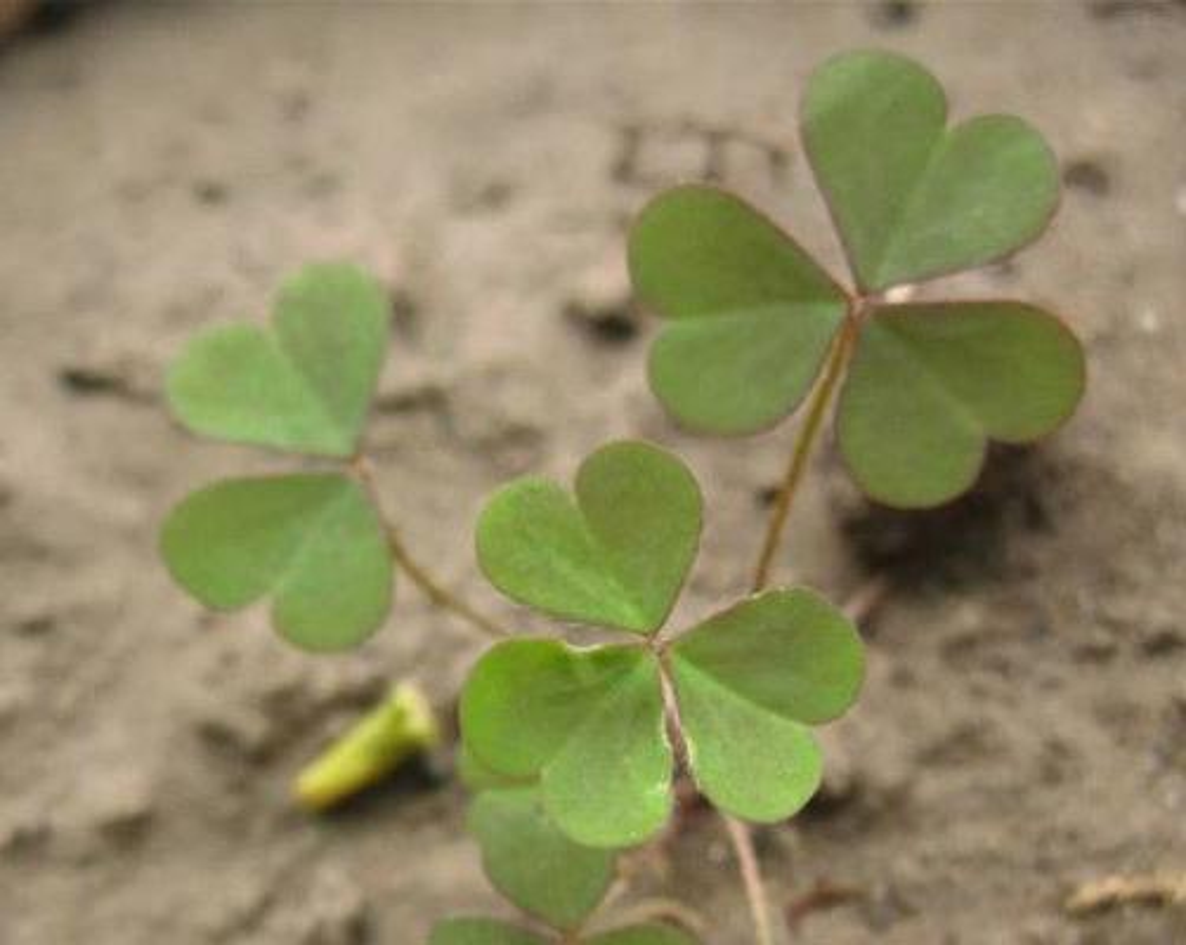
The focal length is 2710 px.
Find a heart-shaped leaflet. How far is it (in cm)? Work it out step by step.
Pixel: (920, 171)
Edge pixels: (804, 98), (1028, 242)
Apparent span = √((1028 - 804)² + (242 - 98)²) = 266 px
Real span ≈ 1.1 cm
Distance from the camera = focal length · real span / apparent span = 2710 · 1.1 / 266 = 11.2 cm
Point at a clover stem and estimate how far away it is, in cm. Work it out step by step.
Pixel: (806, 447)
Edge pixels: (754, 589), (858, 303)
Apparent span = √((858 - 754)² + (589 - 303)²) = 304 px
Real span ≈ 1.3 cm
Distance from the camera = focal length · real span / apparent span = 2710 · 1.3 / 304 = 11.6 cm
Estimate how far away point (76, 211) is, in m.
0.151
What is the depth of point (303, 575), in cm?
11.9
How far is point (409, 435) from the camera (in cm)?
13.7
